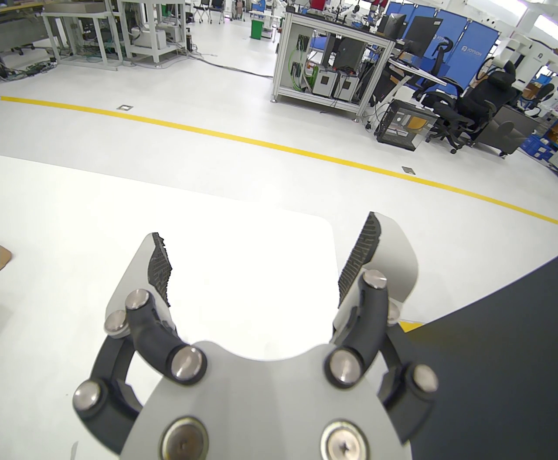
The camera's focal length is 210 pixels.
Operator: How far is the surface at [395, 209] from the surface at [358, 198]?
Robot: About 0.31 m.
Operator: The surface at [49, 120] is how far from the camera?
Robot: About 1.76 m.
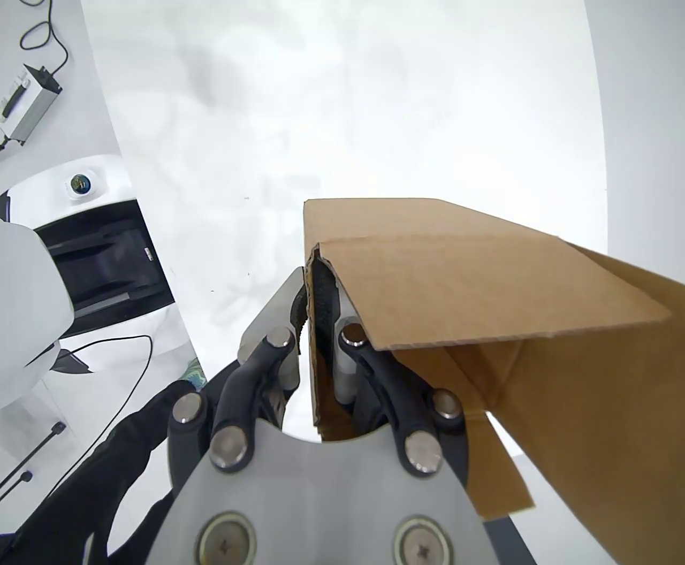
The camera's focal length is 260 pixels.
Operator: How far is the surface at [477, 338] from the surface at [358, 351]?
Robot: About 0.03 m.
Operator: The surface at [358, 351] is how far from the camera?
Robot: About 0.08 m.
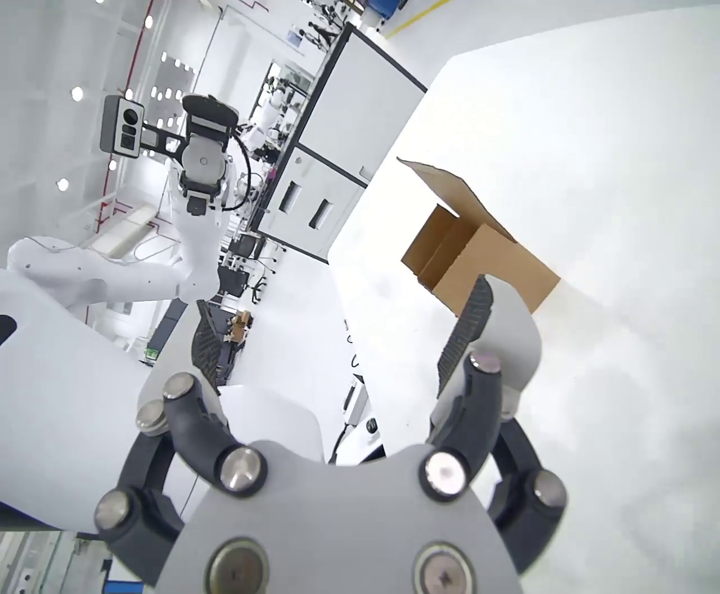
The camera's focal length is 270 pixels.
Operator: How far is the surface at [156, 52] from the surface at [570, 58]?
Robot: About 7.55 m.
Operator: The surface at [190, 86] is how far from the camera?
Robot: About 5.42 m.
